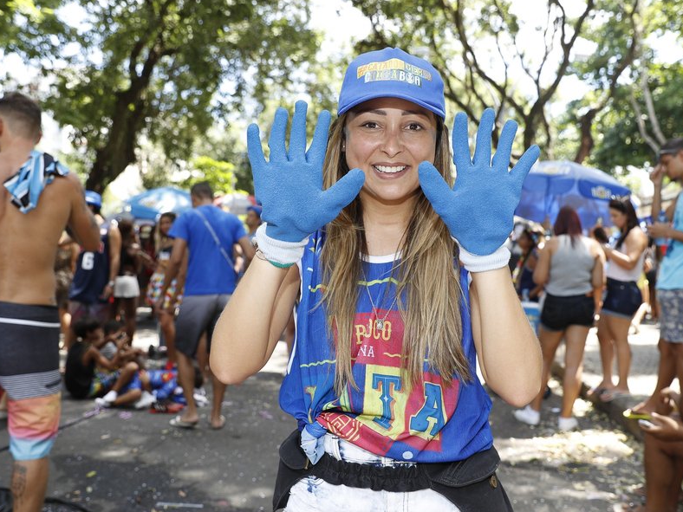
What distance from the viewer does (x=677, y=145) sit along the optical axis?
14.4 feet

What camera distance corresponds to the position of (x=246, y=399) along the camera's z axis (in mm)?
6109

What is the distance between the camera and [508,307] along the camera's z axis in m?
1.38

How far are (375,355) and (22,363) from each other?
85.2 inches

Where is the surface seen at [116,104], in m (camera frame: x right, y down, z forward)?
(-4.38, -2.95, 12.47)

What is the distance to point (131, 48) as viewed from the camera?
1176cm

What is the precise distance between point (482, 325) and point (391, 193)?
0.41 metres

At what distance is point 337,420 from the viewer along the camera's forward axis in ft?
4.82

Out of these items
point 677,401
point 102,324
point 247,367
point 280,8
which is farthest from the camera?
point 280,8

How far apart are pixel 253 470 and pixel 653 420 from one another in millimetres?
2563

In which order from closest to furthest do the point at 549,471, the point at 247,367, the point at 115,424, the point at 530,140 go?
the point at 247,367
the point at 549,471
the point at 115,424
the point at 530,140

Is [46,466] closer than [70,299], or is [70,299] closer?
[46,466]

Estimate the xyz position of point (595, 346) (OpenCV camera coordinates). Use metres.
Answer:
(3.72, 1.32, 9.03)

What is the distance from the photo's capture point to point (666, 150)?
14.5ft

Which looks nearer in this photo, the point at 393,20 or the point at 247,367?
the point at 247,367

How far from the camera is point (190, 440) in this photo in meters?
4.91

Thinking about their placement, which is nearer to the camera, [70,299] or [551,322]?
[551,322]

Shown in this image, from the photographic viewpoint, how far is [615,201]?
595 centimetres

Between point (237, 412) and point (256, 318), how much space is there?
4.46 metres

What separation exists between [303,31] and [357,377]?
44.4 feet

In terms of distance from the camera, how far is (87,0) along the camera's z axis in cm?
1101

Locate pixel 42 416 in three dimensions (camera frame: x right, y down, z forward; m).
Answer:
(-1.41, 0.76, 3.01)

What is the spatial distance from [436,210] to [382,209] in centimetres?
30
